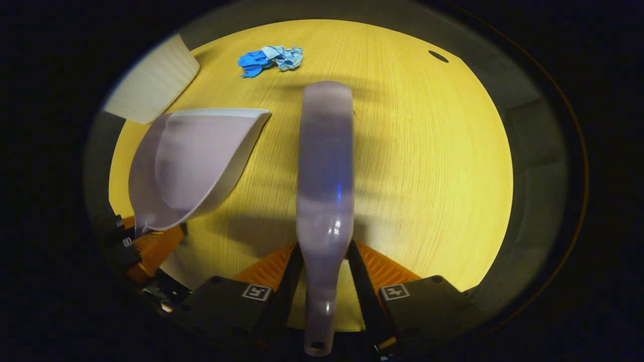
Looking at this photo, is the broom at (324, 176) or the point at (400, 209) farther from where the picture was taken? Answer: the point at (400, 209)
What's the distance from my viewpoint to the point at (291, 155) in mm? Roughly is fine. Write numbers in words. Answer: one hundred forty-six millimetres
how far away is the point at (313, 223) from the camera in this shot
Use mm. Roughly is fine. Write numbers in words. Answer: ninety-eight millimetres
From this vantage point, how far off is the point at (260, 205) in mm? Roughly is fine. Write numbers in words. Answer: one hundred forty-one millimetres
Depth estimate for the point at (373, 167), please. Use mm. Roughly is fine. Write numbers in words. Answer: one hundred forty millimetres
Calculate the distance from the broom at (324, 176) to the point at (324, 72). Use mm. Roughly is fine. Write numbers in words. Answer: one hundred sixty-one millimetres
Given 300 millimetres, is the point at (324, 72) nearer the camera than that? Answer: yes
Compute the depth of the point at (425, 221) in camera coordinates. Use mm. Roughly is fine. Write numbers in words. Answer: one hundred thirty-three millimetres
